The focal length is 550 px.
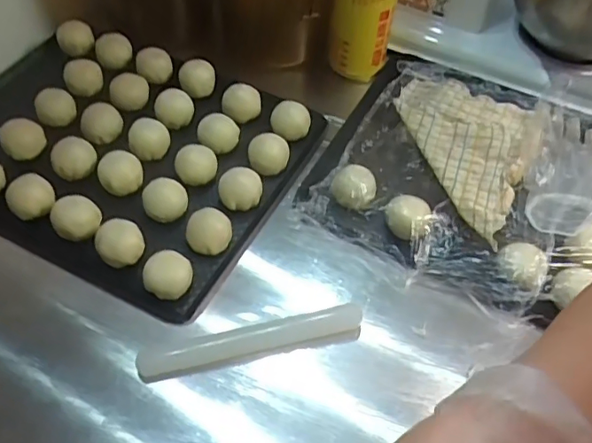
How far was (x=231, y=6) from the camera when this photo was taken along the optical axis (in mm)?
843

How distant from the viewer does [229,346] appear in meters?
0.55

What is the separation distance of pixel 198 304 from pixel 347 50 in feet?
1.43

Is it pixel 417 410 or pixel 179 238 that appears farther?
pixel 179 238

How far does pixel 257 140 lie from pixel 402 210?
8.06 inches

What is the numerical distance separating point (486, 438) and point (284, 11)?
26.31 inches

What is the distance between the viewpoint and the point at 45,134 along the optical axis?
0.72 metres

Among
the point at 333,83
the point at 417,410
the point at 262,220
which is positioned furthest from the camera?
the point at 333,83

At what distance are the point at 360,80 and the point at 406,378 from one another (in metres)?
0.49

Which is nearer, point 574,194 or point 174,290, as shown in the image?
point 174,290

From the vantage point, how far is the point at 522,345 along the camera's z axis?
0.58m

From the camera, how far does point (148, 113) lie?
72.5 cm

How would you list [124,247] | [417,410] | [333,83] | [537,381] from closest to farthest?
[537,381] → [417,410] → [124,247] → [333,83]

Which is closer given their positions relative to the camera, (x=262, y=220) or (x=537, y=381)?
(x=537, y=381)

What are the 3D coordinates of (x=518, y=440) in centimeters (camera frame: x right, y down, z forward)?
(8.5, 8.4, 21.1)

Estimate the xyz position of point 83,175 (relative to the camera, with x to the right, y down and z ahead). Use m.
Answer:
(-0.262, -0.056, 0.681)

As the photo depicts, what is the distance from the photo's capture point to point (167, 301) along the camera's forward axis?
586 millimetres

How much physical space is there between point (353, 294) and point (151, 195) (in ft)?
0.85

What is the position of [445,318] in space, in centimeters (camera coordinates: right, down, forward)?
(16.2, 10.5, 59.7)

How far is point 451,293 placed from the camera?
595 millimetres

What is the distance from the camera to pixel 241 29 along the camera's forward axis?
867mm

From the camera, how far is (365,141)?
73.1cm

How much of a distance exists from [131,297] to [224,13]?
0.49 metres
